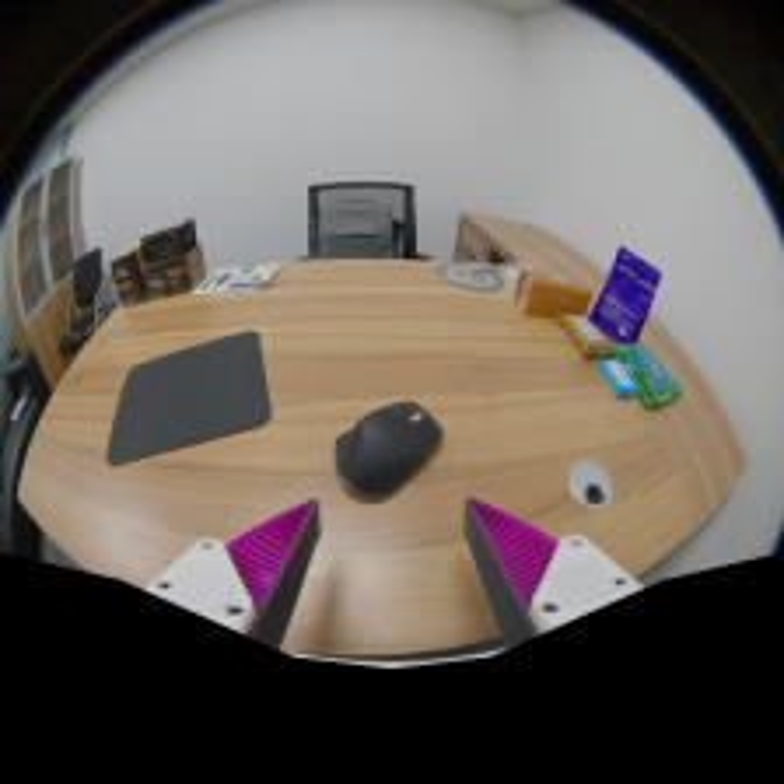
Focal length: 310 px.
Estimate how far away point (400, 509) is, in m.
0.268
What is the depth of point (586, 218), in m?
0.955
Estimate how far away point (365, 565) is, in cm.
22.7
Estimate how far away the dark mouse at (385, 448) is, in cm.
29.0
